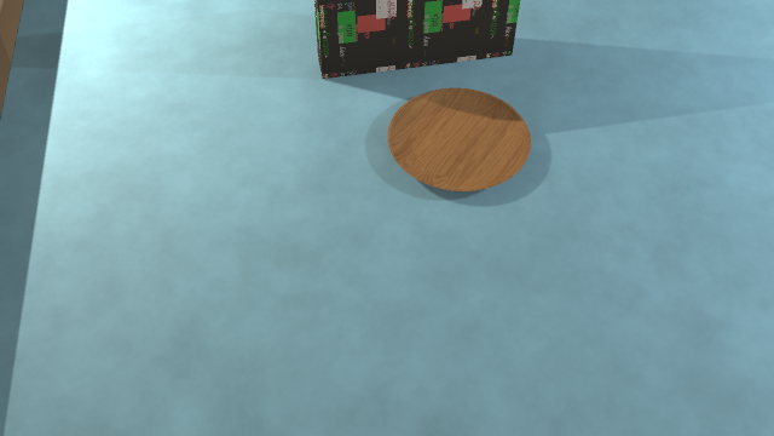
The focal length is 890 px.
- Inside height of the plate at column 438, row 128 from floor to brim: 8 mm
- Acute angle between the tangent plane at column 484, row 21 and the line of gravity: 0 deg
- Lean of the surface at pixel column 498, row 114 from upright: 72 deg
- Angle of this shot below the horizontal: 51 deg
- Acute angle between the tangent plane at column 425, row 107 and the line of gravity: 72 deg
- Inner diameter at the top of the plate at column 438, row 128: 144 mm
